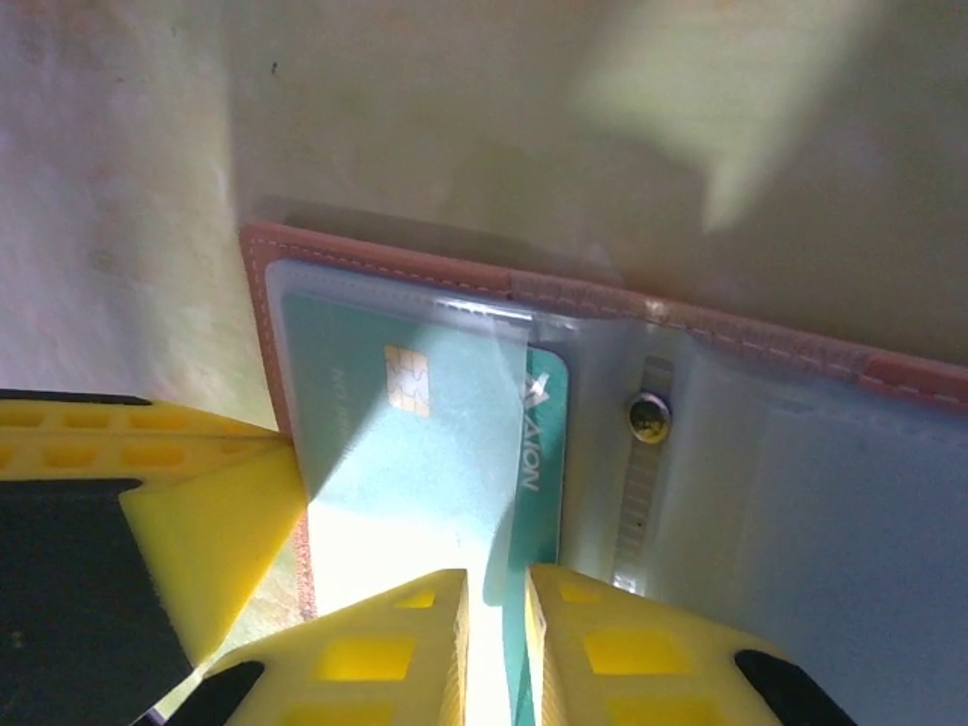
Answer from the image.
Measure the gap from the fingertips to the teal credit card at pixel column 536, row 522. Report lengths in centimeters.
1.4 centimeters
